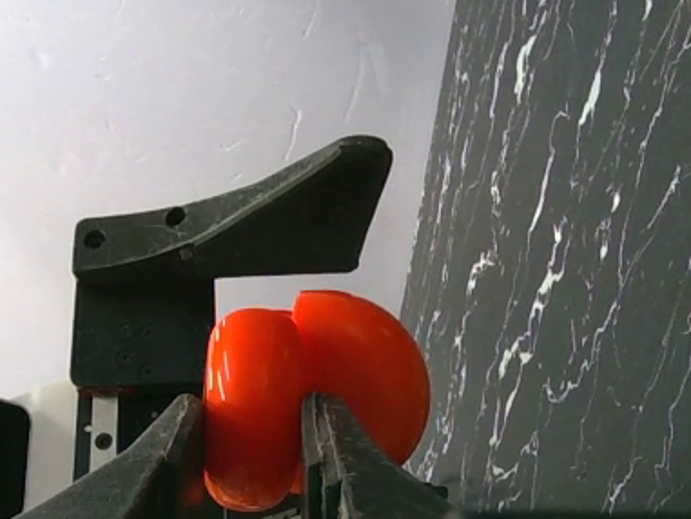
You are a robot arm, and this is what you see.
Query: Estimate depth: the spot at [514, 458].
Result: 401 millimeters.
Query: what depth is the spot at [599, 44] at
Result: 368 millimeters.
Query: How do the spot at [445, 117] and the spot at [385, 260] compare, which is closer to the camera?
Result: The spot at [445, 117].
Query: Tell me how far into the scene the spot at [396, 22] sits, measured from the camera.
Result: 741 millimeters.
Query: How far from the camera would you say the spot at [209, 124] is?
Result: 761 millimeters.
Query: What distance is the spot at [490, 329] from the camera at?
Result: 475 millimeters.
Query: The spot at [490, 329] from the spot at [599, 44], distance?
Result: 187 millimeters.
